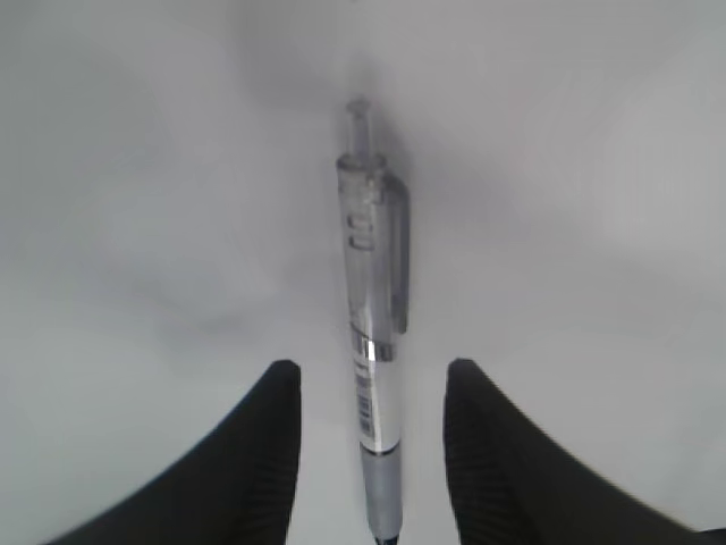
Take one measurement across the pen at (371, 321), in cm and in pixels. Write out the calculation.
Actual size ~ 1.4 cm
Endpoints: (350, 323), (407, 318)
Size in pixels = sqrt((407 - 350)**2 + (323 - 318)**2) = 57 px
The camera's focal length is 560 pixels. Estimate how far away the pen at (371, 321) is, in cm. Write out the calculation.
Distance = focal length * actual size / size in pixels = 560 * 1.4 / 57 = 13.8 cm
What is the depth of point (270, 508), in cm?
9.0
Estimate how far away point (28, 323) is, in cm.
13.5
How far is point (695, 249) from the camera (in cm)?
14.1
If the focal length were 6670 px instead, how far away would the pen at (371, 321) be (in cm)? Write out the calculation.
Distance = focal length * actual size / size in pixels = 6670 * 1.4 / 57 = 163.8 cm
